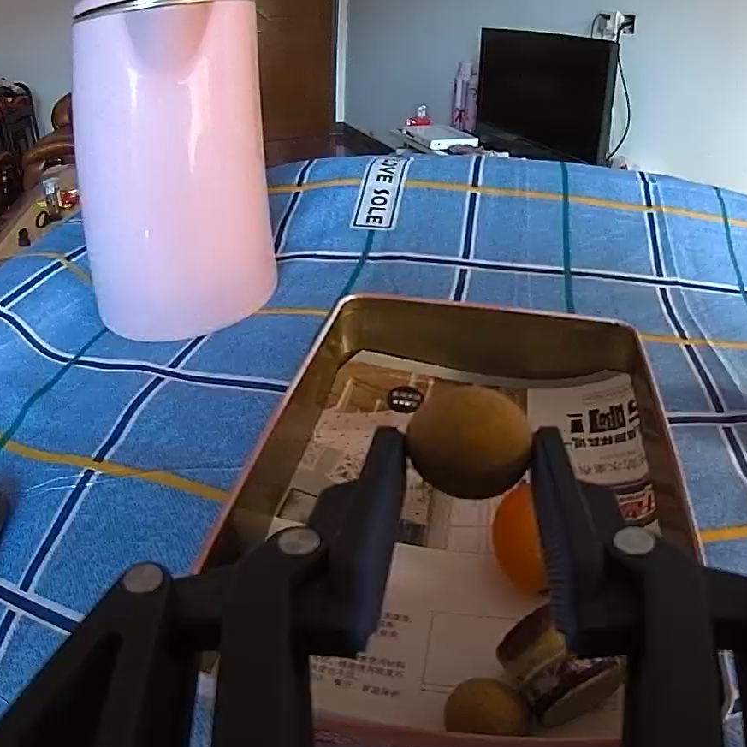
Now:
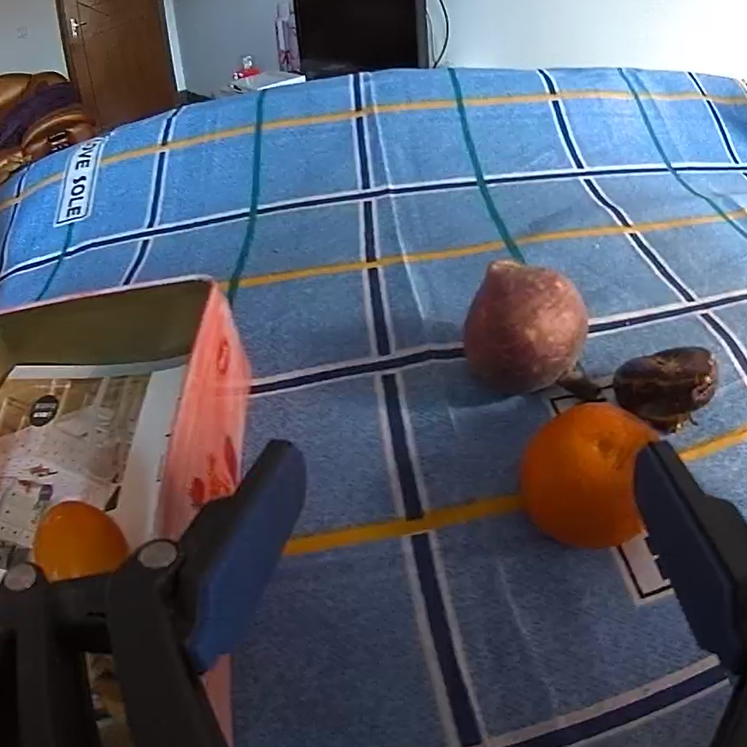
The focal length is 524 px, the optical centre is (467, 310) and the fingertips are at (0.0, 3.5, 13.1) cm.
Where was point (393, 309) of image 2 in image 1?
[716, 379]
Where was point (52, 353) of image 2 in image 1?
[406, 348]
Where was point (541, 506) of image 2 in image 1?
out of view
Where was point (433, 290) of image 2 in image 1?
[737, 371]
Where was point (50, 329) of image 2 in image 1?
[410, 326]
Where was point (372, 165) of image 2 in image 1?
[663, 257]
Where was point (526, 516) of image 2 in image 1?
out of view
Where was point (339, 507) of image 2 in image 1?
[719, 513]
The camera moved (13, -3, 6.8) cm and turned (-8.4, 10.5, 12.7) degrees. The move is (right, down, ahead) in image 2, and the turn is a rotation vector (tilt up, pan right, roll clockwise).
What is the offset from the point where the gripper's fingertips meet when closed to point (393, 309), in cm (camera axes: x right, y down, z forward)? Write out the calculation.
Same point in image 1: (716, 379)
Lens distortion: too large to triangulate
Depth by eye ≈ 24.5 cm
Right of the camera = (x - centre x) × depth / focal length = (393 - 467) × 24.5 / 524 = -3.5 cm
Down from the camera = (y - centre y) × depth / focal length = (309 - 310) × 24.5 / 524 = 0.0 cm
Offset = (right, down, depth) - fingertips = (-3.5, 0.0, 24.5) - (0.0, 3.5, 13.1) = (-3.5, -3.5, 11.4) cm
If I closed now, would that point be between the fingertips? no
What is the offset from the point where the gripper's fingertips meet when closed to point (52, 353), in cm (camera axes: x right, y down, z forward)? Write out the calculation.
Same point in image 1: (406, 348)
Lens distortion: too large to triangulate
Depth by eye ≈ 19.9 cm
Right of the camera ≈ -20.5 cm
Down from the camera ≈ 2.1 cm
Offset = (right, down, depth) - fingertips = (-20.5, 2.1, 19.9) - (0.0, 3.5, 13.1) = (-20.5, -1.4, 6.8) cm
If I closed now, would that point be between the fingertips? no
